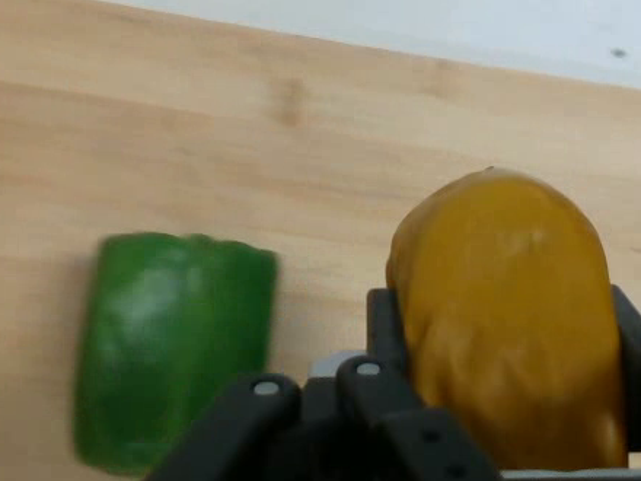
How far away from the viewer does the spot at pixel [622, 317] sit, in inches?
6.7 inches
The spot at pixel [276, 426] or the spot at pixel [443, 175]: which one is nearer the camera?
the spot at pixel [276, 426]
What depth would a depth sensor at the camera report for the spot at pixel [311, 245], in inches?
13.8 inches
